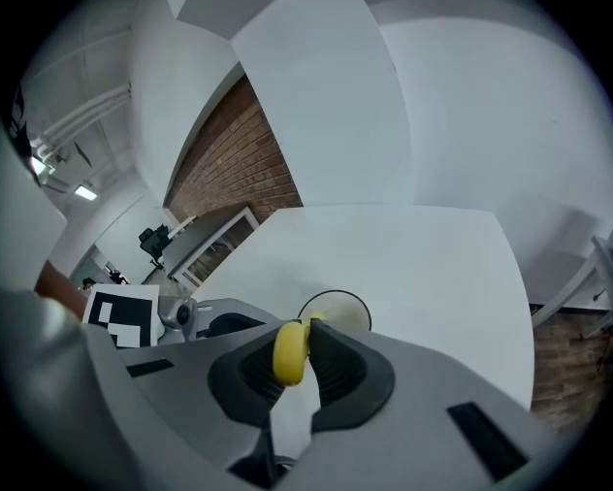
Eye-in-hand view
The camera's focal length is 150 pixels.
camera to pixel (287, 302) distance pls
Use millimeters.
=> approximately 281 mm
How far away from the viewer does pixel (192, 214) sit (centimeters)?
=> approximately 224.9 cm
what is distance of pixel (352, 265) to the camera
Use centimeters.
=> approximately 29.3 cm
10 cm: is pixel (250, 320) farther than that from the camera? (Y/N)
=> Y
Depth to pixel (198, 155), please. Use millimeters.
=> approximately 983 mm
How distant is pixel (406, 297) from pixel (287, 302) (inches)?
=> approximately 8.5 in
